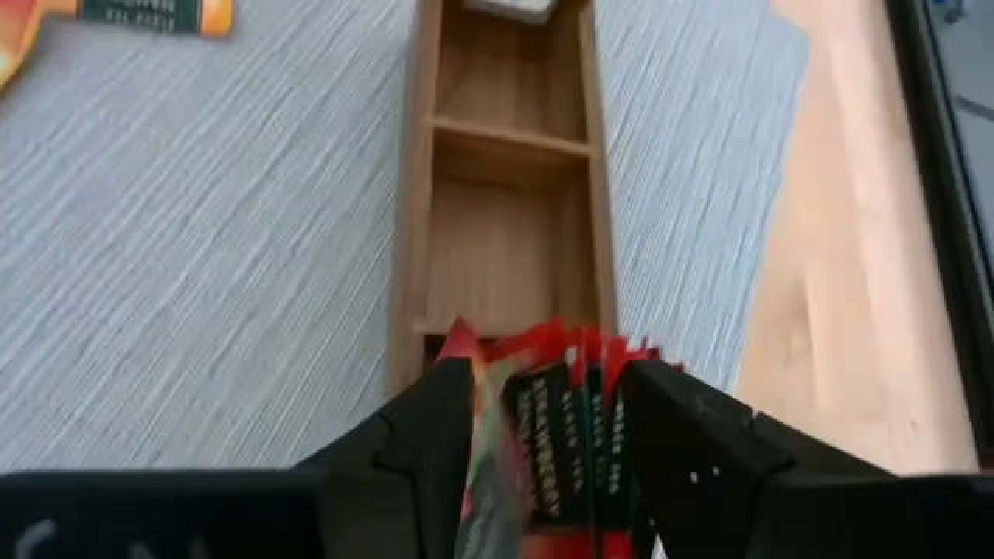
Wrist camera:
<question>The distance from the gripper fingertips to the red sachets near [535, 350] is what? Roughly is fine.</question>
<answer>3 cm</answer>
